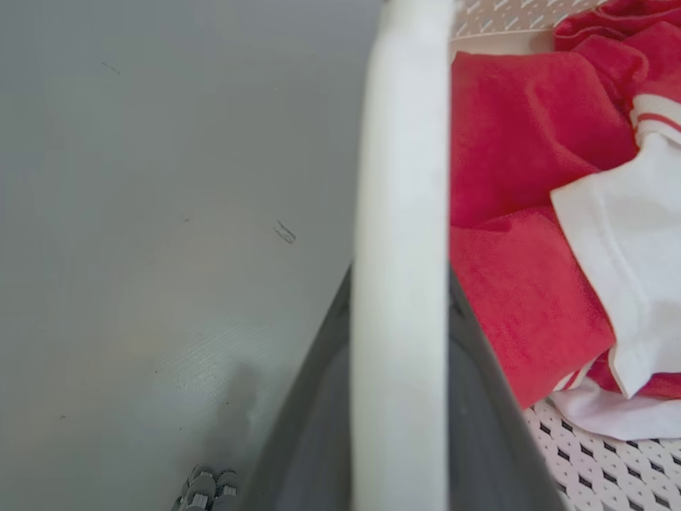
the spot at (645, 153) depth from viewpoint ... 13.0cm
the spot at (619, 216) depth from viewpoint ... 14.1cm
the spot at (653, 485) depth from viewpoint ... 15.8cm
